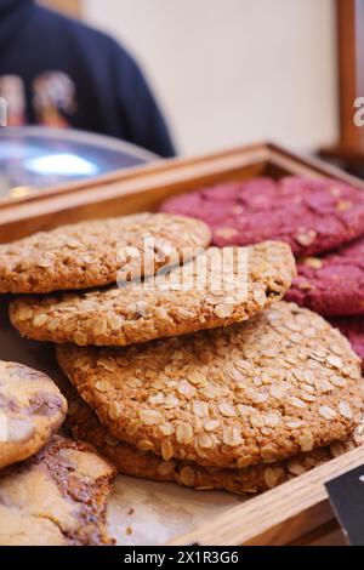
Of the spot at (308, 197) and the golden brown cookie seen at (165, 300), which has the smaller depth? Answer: the golden brown cookie seen at (165, 300)
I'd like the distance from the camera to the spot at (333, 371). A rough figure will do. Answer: approximately 14 inches
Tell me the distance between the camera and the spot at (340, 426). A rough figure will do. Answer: approximately 14 inches
